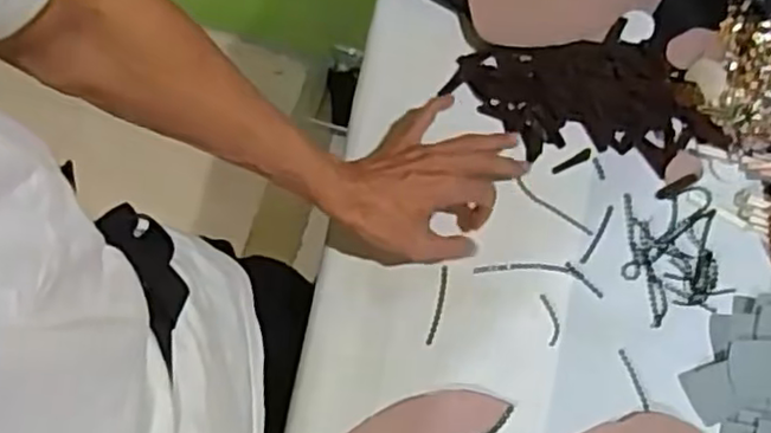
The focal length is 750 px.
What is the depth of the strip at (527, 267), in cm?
67.2
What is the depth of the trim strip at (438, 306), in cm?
65.8
